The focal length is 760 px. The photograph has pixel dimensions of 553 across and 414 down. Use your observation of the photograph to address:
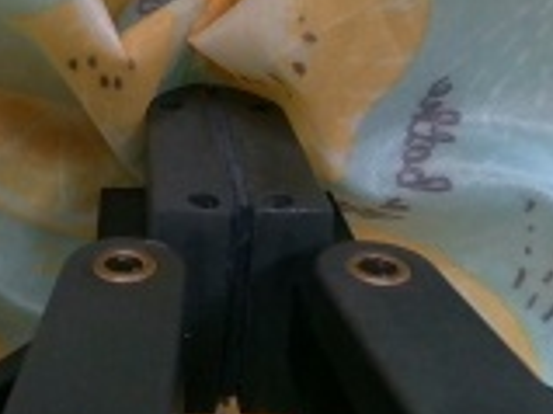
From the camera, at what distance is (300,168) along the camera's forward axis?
9.2cm

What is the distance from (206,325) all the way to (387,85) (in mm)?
44

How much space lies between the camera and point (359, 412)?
6.7 cm

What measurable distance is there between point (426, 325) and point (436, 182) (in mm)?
44

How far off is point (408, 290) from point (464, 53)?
0.159 ft

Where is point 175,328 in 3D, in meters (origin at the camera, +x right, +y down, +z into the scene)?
(-0.009, 0.010, 0.065)

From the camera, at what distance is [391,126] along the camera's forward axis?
0.109 meters

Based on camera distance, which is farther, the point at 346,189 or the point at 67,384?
the point at 346,189

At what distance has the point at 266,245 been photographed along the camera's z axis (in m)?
0.082

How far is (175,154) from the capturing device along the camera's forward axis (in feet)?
0.304

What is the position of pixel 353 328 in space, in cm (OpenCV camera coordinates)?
(0.6, 1.0, 6.8)

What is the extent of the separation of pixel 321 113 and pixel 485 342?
47 mm

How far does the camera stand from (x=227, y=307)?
84 mm

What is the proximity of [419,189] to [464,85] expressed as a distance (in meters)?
0.016

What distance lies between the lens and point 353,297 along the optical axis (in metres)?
0.072

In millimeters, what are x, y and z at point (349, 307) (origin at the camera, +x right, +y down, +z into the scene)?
(6, 9, 70)

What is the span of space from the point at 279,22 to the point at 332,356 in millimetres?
49

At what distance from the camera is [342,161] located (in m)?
0.109

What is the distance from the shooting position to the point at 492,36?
11.8 cm
